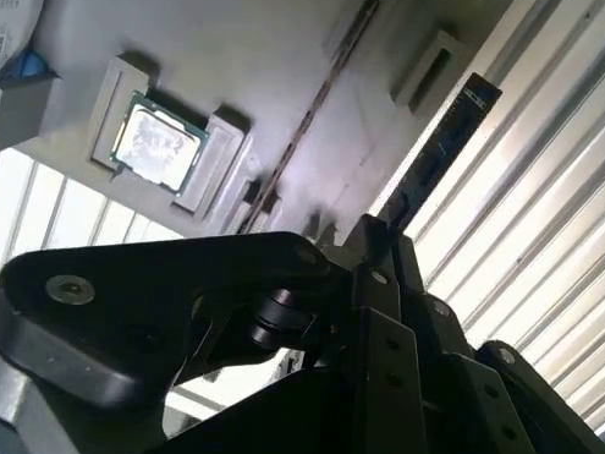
[request] Estimate the camera's range to the ram. Report lengths in inches. Roughly is fine.
[reply] roughly 5 inches
[request] The ram — how long is it? Report lengths in inches. Roughly is fine.
[reply] roughly 2 inches
